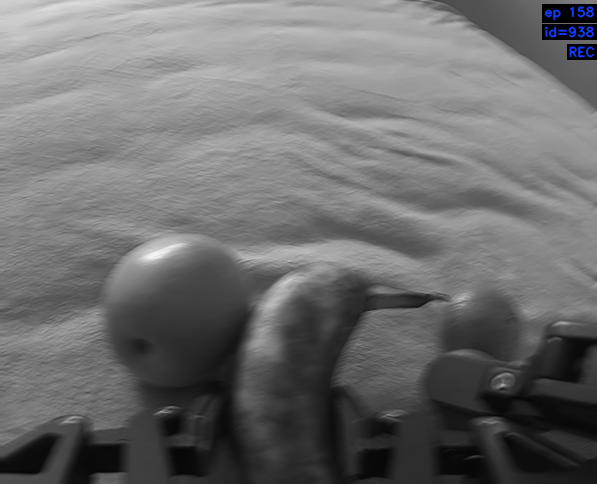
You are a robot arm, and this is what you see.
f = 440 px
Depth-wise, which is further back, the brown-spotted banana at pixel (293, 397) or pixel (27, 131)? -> Pixel (27, 131).
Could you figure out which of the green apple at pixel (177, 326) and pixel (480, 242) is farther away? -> Pixel (480, 242).
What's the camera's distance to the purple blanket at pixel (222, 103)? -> ~0.333 meters.
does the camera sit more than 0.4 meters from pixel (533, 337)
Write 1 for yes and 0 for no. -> 0
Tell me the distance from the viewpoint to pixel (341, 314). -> ~0.154 meters.
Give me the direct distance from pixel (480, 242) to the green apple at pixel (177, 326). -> ~0.209 meters.
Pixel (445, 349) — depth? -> ~0.200 meters.
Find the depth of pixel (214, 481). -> ~0.150 meters.
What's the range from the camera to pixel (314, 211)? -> ~0.261 meters.
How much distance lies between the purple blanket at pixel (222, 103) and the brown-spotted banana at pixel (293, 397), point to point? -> ~0.266 meters.
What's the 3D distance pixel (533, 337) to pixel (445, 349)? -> ~0.074 meters.
